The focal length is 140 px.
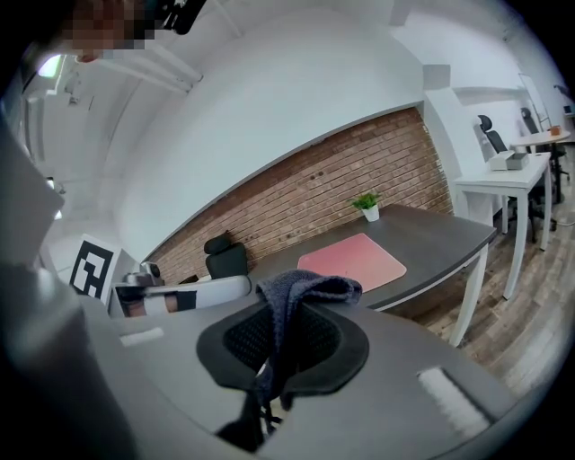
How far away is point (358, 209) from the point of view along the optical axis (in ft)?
3.24

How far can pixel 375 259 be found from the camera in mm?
449

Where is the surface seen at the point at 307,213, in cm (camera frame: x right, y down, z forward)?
(16.8, -8.7, 108.7)

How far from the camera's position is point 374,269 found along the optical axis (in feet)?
1.32

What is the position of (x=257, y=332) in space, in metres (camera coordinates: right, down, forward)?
(-0.019, 0.069, 0.071)

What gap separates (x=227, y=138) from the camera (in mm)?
963

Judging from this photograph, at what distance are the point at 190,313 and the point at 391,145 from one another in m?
1.34

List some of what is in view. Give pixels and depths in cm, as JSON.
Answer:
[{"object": "dark blue cloth", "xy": [305, 289], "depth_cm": 8.9}]

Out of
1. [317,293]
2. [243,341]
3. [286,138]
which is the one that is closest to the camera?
[243,341]

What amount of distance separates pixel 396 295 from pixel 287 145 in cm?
100.6

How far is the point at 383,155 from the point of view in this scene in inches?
33.75

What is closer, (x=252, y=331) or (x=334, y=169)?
(x=252, y=331)

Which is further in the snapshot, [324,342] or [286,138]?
[286,138]

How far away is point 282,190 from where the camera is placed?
109.5cm

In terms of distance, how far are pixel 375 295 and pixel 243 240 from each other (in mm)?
1180

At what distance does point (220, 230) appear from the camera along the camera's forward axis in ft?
4.33

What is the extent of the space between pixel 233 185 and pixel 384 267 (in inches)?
43.66

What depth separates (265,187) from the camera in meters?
1.12
